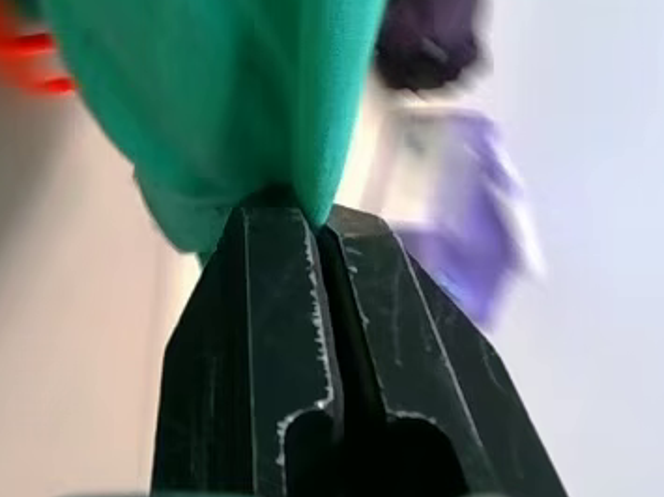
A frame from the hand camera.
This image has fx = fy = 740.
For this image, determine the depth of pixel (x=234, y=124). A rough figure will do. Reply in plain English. It's 3 in away.
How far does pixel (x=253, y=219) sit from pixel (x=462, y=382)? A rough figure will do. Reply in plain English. I get 1 in.
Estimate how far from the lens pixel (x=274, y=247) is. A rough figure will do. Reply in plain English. I'd estimate 3 in.
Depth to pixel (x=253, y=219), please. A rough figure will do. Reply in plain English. About 3 in from the camera.
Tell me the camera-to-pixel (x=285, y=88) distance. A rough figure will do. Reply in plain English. Its depth is about 3 in.
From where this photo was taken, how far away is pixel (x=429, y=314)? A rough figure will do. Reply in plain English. 3 in or so.
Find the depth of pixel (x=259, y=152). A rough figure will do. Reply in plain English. About 3 in from the camera.
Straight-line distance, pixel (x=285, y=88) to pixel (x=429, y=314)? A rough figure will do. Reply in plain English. The distance is about 1 in.
